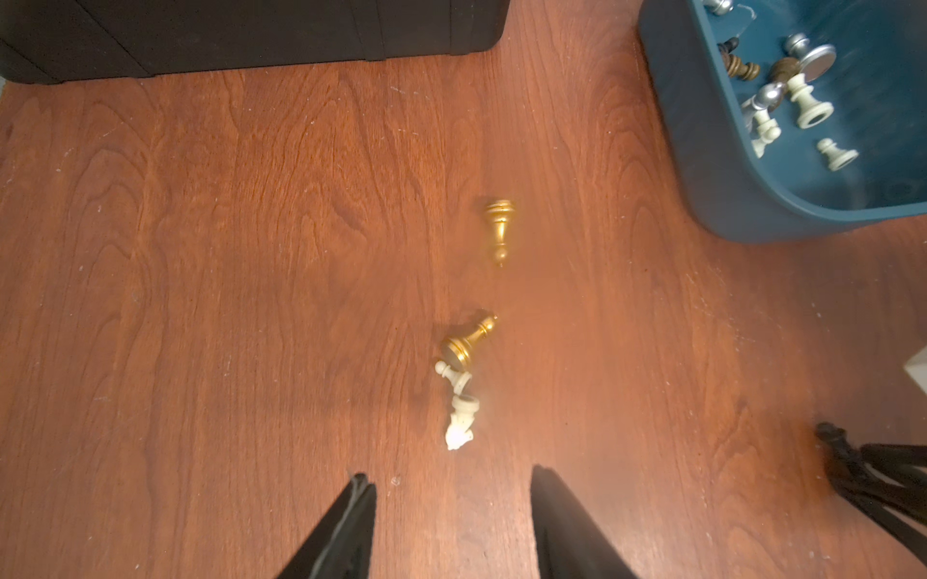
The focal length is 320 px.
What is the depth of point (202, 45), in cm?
24.0
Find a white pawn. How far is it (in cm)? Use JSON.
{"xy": [816, 113], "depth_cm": 25.8}
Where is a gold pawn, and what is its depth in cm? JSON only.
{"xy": [455, 346], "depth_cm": 20.6}
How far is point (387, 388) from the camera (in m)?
0.220
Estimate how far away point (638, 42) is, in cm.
29.0
